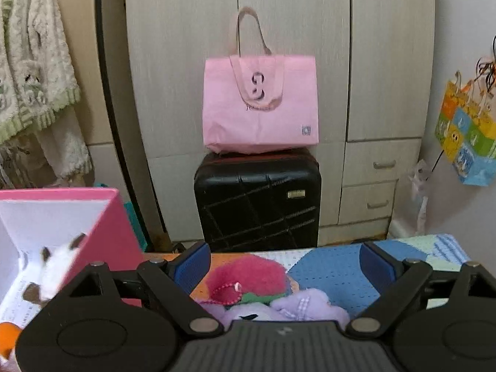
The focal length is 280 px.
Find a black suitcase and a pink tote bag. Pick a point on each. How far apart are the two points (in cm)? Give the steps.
Black suitcase: at (256, 202), depth ≈ 72.1 cm
Pink tote bag: at (260, 104), depth ≈ 70.5 cm
Gap across the image ≈ 25.8 cm
Depth gap = 72.1 - 70.5 = 1.6 cm
Straight-line distance = √(gap across the image² + depth gap²) = √(25.8² + 1.6²) = 25.8 cm
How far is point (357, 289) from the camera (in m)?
0.23
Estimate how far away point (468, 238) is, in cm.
73.6
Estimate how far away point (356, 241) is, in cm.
118.0
